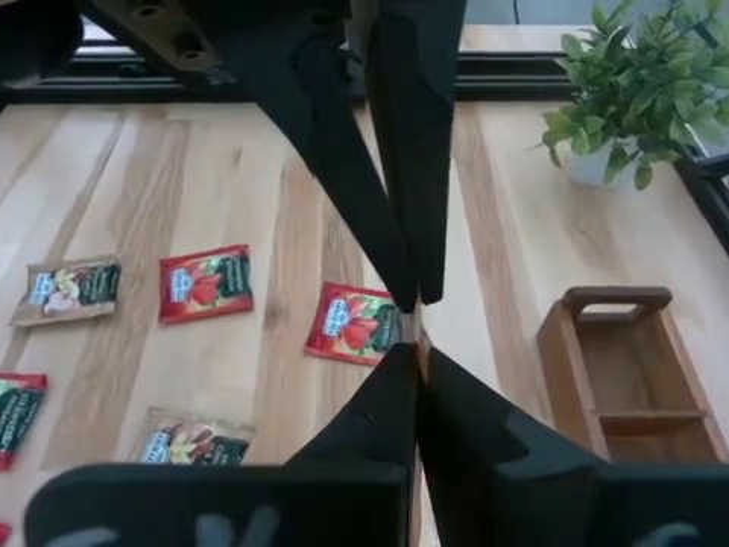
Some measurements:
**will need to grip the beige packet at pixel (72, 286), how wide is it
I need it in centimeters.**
7.1

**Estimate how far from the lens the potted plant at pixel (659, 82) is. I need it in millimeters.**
374

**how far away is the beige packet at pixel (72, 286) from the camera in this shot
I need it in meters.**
0.394

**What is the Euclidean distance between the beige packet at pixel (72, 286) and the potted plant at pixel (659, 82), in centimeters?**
48.7

